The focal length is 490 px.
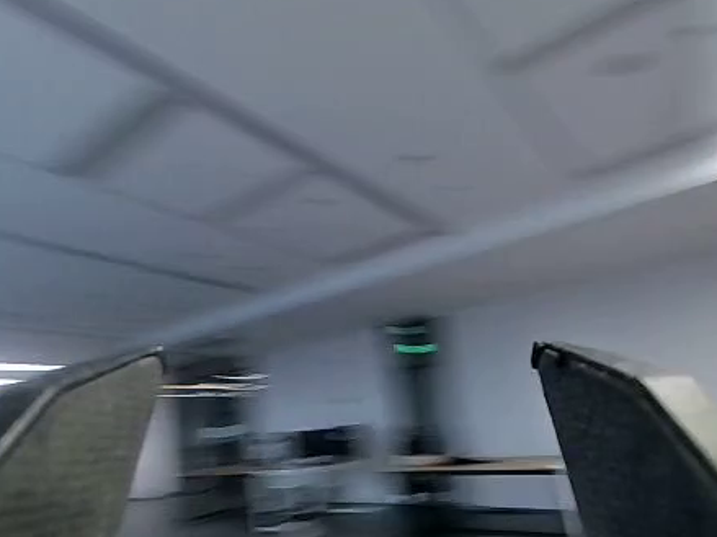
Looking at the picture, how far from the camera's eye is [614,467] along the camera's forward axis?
67mm

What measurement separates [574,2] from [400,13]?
0.545 m

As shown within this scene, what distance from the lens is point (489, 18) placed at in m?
1.606

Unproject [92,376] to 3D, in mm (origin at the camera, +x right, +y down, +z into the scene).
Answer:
(-39, 16, 72)

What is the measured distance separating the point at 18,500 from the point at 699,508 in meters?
0.078

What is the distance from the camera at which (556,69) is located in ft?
6.032

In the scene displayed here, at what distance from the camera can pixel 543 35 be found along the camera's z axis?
5.536 ft

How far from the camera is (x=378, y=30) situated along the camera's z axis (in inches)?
62.77

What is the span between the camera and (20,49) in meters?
1.488

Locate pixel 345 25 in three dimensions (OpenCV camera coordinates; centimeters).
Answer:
(-3.9, -73.6, 156.1)

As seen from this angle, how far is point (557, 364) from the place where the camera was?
0.274ft

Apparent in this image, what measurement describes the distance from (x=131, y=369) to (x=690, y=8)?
2119 mm

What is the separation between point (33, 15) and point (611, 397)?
1.756m

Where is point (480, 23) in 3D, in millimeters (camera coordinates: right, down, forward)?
(388, -770, 1615)

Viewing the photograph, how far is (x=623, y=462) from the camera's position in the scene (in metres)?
0.065

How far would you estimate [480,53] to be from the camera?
5.674ft
